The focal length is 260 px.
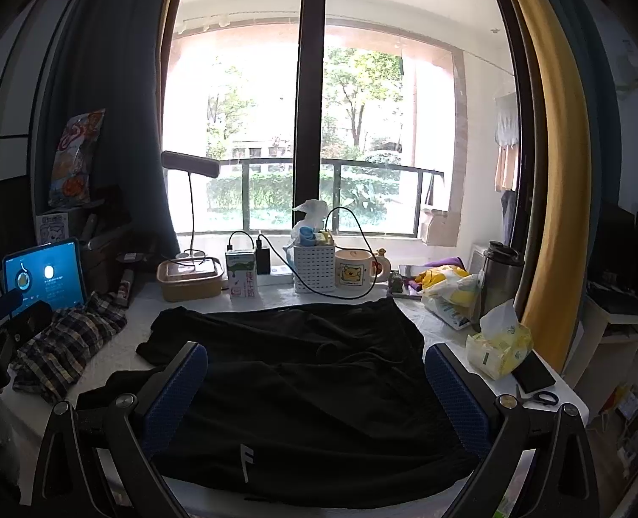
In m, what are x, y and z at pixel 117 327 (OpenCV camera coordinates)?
(-0.401, 0.133, 0.394)

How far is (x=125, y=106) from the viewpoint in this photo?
1.412 feet

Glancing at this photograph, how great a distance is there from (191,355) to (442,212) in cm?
240.6

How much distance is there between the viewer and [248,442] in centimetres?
20.7

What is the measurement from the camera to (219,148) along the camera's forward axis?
1.913 m

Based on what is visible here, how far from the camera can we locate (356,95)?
1.916 m

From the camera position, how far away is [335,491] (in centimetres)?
17.0

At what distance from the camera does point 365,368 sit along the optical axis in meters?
0.338

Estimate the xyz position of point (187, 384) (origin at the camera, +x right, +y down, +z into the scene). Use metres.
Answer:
(-0.051, 0.048, 0.084)

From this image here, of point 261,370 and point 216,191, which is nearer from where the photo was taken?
point 261,370

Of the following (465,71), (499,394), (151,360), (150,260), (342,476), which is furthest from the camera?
(465,71)

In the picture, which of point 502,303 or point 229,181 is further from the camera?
point 229,181

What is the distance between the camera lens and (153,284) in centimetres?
60.4

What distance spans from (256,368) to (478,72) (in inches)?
98.74

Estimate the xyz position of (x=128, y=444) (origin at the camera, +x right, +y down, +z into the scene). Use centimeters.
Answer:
(-5.0, 4.8, 4.1)

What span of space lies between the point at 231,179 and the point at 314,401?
2.099m

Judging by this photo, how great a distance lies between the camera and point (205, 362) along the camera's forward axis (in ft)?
0.334

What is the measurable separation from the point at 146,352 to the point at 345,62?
7.910 ft

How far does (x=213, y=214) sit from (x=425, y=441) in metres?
2.260

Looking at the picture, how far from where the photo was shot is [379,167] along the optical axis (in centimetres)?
217.2

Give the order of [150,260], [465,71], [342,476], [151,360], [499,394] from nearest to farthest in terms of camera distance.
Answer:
[342,476]
[499,394]
[151,360]
[150,260]
[465,71]

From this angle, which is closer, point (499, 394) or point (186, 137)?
point (499, 394)

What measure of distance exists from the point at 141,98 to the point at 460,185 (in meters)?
2.353
